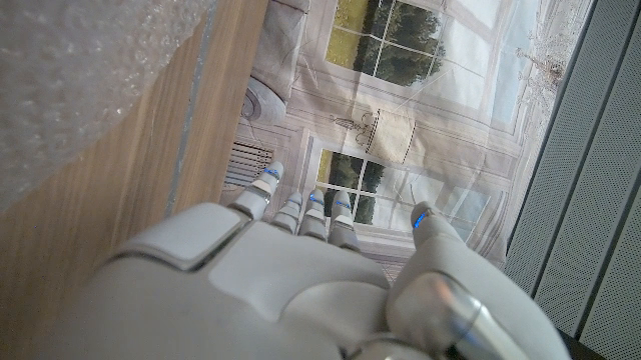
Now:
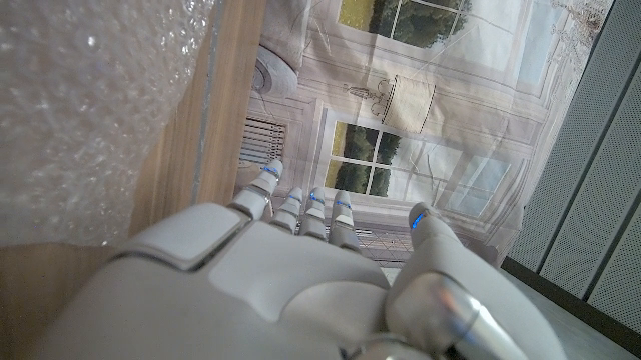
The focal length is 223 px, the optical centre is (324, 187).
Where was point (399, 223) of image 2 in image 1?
[384, 252]
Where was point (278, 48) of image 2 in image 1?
[269, 80]
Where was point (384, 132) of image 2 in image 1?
[368, 161]
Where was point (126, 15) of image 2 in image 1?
[102, 41]
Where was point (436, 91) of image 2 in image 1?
[416, 125]
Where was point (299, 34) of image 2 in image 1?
[289, 69]
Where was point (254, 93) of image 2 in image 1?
[243, 120]
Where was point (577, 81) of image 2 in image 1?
[546, 122]
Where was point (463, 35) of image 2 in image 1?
[439, 76]
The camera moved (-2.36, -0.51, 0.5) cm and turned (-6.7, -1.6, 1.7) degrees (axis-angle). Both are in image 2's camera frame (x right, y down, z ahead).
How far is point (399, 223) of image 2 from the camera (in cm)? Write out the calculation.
Same point in image 1: (384, 252)
Lens distortion: small
With the camera's turn undone = (384, 252) rotated by (6.7, 1.6, -1.7) degrees = (391, 223)
Shift in x = 391 - 399 = -8 px, too small to triangulate
Estimated depth: about 67.2 cm
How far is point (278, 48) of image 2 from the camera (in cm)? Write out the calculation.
Same point in image 1: (269, 80)
Lens distortion: small, but non-square pixels can throw off triangulation
Estimated depth: about 49.5 cm
